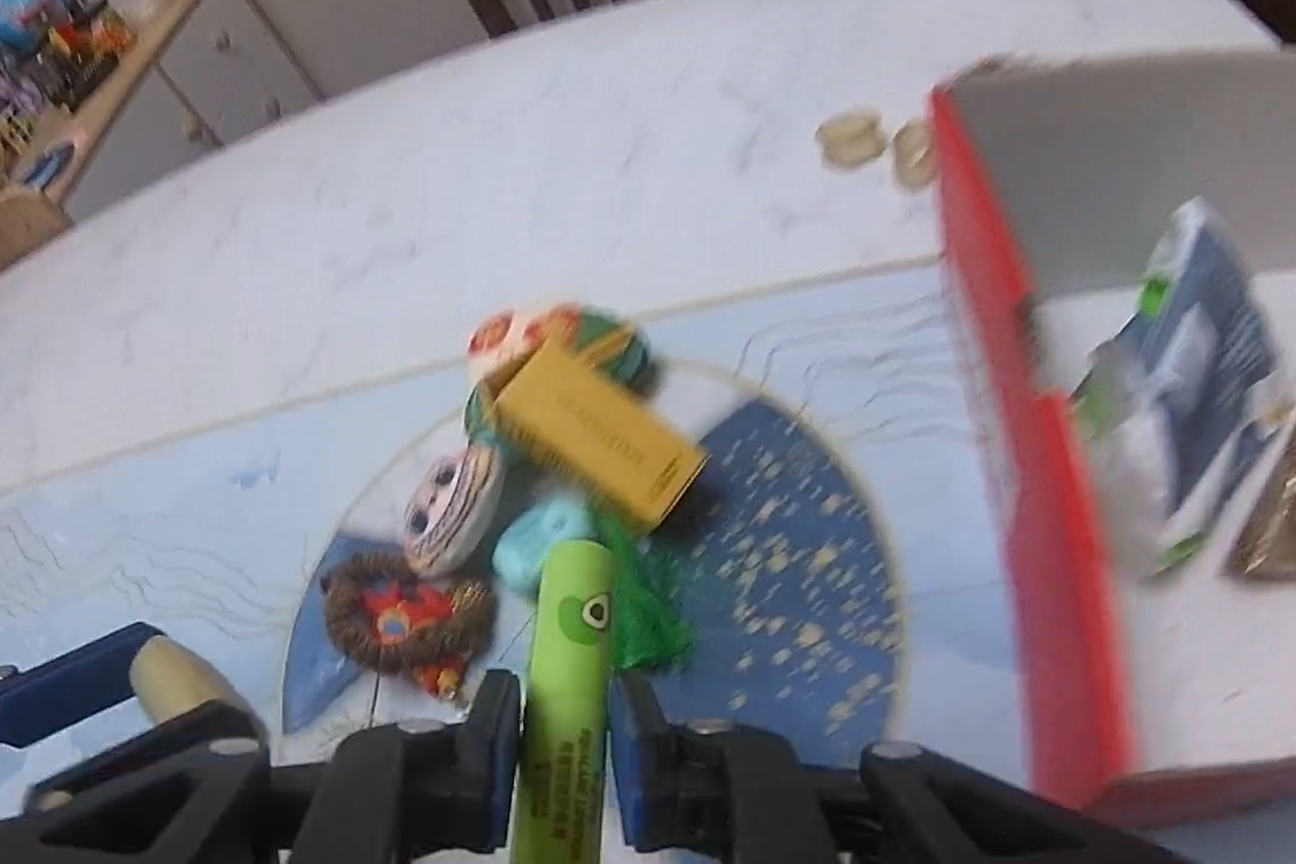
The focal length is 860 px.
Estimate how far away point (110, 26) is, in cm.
92.8
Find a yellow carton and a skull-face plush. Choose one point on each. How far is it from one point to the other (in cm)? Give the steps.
Yellow carton: at (601, 425), depth ≈ 29.4 cm
Skull-face plush: at (455, 508), depth ≈ 30.5 cm
Difference across the image ≈ 5.9 cm
Depth difference = 30.5 - 29.4 = 1.1 cm
Straight-line distance = √(difference across the image² + depth difference²) = √(5.9² + 1.1²) = 6.0 cm
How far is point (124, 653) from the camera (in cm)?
19.9
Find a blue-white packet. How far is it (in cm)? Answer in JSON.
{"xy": [1195, 362], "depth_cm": 20.1}
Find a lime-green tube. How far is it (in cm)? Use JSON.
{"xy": [567, 717], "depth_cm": 13.9}
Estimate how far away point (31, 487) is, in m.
0.52
